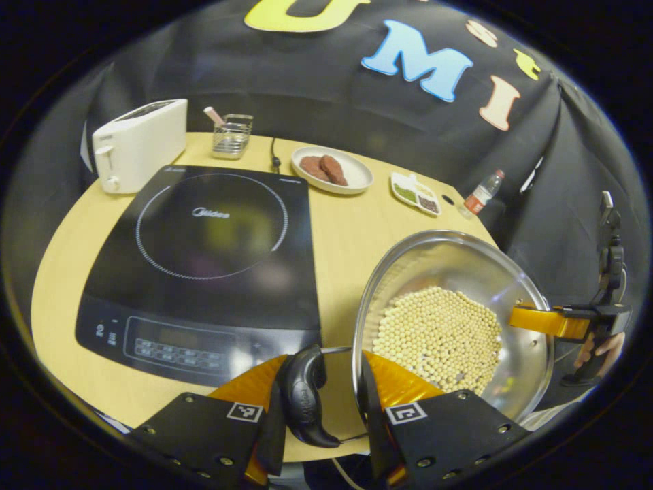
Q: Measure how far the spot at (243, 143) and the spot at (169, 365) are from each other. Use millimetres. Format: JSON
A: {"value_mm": 511}
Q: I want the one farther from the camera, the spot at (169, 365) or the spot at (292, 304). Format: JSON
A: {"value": "spot at (292, 304)"}
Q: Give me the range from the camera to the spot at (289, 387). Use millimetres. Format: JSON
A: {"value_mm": 96}
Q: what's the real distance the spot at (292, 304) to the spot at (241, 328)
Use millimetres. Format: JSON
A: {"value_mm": 62}
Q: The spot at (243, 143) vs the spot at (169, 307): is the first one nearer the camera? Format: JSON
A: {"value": false}
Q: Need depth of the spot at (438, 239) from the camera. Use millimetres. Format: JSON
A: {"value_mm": 215}
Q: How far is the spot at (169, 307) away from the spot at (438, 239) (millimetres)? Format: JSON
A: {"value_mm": 291}
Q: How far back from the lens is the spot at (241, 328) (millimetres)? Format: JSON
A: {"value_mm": 181}
